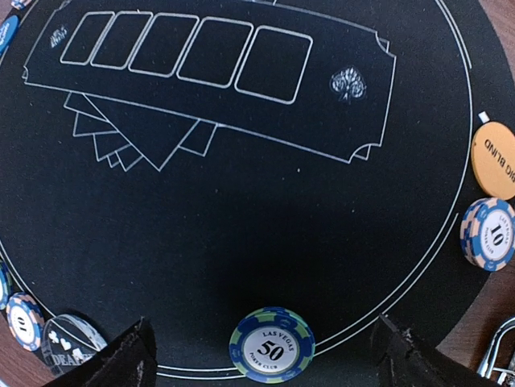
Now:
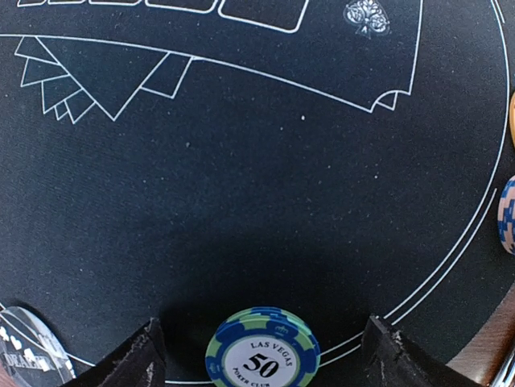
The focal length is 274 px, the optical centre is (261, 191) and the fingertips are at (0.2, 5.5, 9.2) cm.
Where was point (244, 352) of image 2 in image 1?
[258, 339]
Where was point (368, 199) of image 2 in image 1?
[348, 227]
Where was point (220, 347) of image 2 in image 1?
[241, 336]
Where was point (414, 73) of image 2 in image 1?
[385, 128]
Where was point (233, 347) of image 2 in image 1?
[250, 336]
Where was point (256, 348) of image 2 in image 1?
[266, 336]
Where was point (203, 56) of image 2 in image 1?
[225, 124]
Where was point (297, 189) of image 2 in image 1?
[295, 221]
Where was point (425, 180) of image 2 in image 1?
[393, 211]
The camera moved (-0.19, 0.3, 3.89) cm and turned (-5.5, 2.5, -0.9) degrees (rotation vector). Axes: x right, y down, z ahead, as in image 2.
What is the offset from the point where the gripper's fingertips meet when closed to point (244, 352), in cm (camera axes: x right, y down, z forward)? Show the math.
Match in image 1: (258, 339)
Lens distortion: large, but it has little effect on this depth
With the camera's turn undone = (258, 339) rotated by (5.5, -2.5, 0.9) degrees = (244, 307)
Disparity in y = 307 - 352 = -45 px
Pixels from centre = 307 - 191 = 116 px
Depth = (focal length * move down - pixels from centre * move ahead) / disparity = (274 * 0.3 - 116 * 3.89) / (-45) = (82.2 - 451.24) / (-45) = -369.04 / (-45) = 8.2 cm
Right of the camera ~ -0.6 cm
Down from the camera ~ 5.5 cm
Offset = (right, down, depth) - fingertips = (-0.6, 5.5, 8.2) - (0.2, 5.5, 9.2) = (-0.8, 0.0, -1.0) cm
Is that point where the fingertips would close? yes
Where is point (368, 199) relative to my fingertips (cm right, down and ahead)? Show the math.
Match in image 1: (348, 227)
Lens distortion: small
With the camera's turn undone = (348, 227) rotated by (5.5, -2.5, 0.9) degrees = (334, 201)
Disparity in x = 334 - 368 = -34 px
Pixels from centre = 334 - 261 = 73 px
Depth = (focal length * move right - pixels from centre * move ahead) / disparity = (274 * (-0.19) - 73 * 3.89) / (-34) = (-52.06 - 283.97) / (-34) = -336.03 / (-34) = 9.9 cm
Right of the camera ~ 4.1 cm
Down from the camera ~ 0.3 cm
Offset = (right, down, depth) - fingertips = (4.1, 0.3, 9.9) - (0.2, 5.5, 9.2) = (3.9, -5.2, 0.7) cm
Is that point where the fingertips would close? no
